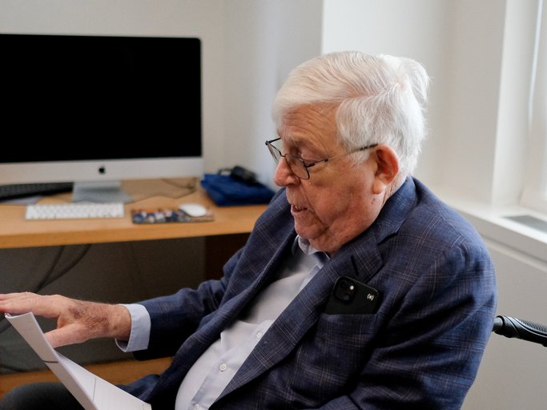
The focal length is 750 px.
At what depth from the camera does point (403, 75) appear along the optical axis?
1298 mm

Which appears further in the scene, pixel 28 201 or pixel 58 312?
pixel 28 201

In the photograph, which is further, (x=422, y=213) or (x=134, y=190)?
(x=134, y=190)

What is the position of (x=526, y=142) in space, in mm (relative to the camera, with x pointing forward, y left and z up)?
(2142, -733, 180)

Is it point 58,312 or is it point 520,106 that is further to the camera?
point 520,106

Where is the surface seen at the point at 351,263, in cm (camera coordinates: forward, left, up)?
(128, -14, -10)

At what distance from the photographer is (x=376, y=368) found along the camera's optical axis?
1183 mm

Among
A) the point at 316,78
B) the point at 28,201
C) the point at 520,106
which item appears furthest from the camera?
the point at 28,201

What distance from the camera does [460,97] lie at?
228 centimetres

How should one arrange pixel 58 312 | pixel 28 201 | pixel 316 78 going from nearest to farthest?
pixel 316 78 → pixel 58 312 → pixel 28 201

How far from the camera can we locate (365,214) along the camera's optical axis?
131 centimetres

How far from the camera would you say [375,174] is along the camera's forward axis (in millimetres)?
1292

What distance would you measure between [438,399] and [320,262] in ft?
1.26

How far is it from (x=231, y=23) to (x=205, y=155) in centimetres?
55

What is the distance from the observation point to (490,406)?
1.99m

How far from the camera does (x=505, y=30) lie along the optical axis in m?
2.06

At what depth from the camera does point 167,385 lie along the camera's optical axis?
4.96 feet

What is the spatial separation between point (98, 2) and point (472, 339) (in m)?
2.19

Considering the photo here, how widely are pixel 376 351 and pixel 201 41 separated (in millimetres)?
1879

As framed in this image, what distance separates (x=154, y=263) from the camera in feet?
10.2

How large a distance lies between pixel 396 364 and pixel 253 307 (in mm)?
414

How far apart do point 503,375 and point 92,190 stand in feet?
4.91

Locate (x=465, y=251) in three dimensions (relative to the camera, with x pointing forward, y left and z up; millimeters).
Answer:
(1201, -312, -75)
